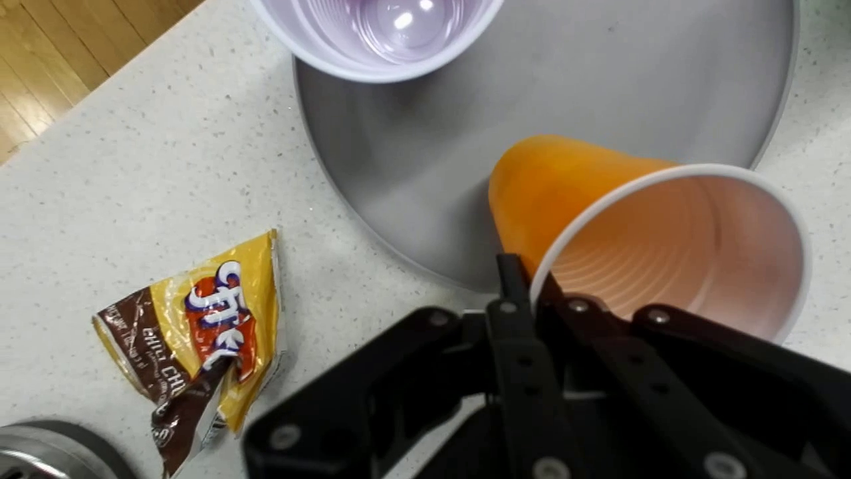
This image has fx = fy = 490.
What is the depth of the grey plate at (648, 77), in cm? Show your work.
True size ≈ 26.1 cm
Edges: (339, 191), (793, 59)
Apparent size = √((793 − 339)² + (191 − 59)²) = 473 px
Distance = focal length × true size / apparent size = 490 × 26.1 / 473 = 27.0 cm
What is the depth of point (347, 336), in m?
0.313
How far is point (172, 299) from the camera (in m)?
0.289
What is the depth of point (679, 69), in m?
0.269
